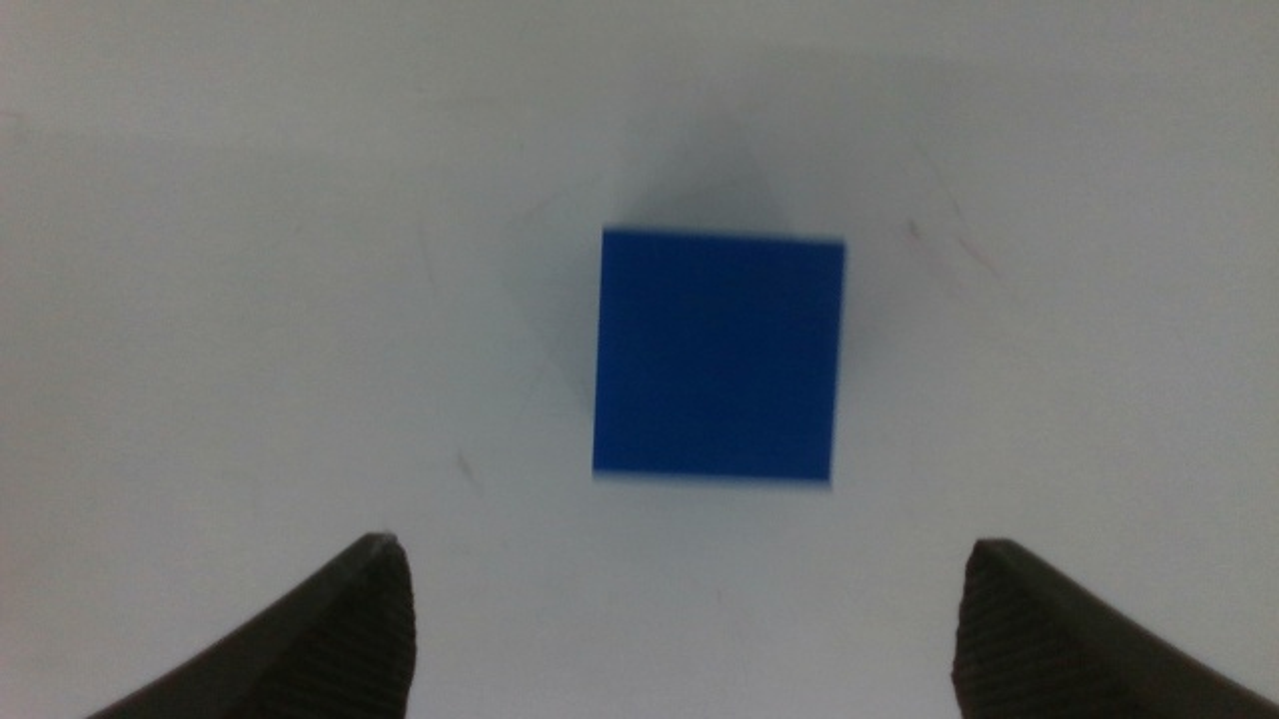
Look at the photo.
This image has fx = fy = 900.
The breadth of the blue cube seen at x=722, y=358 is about 50 mm.
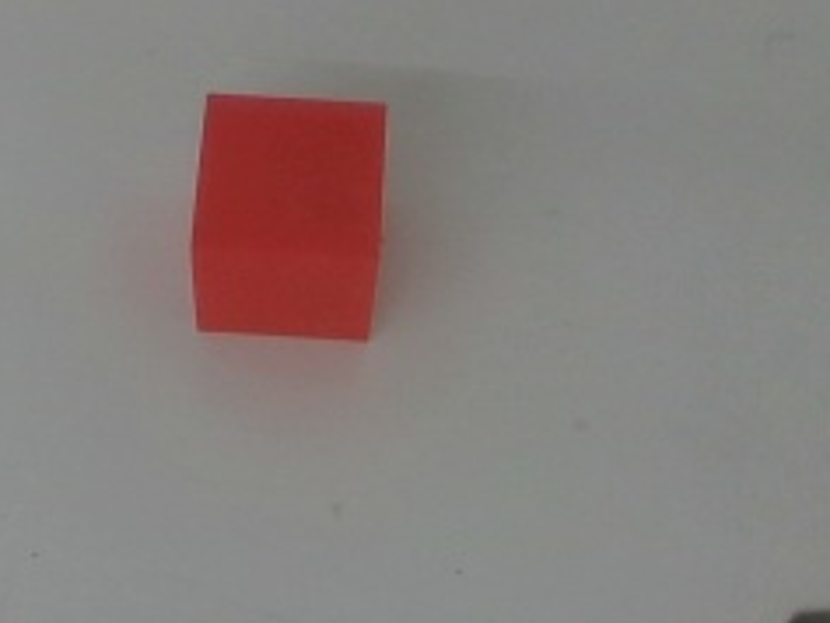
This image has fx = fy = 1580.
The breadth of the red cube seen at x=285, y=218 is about 50 mm.
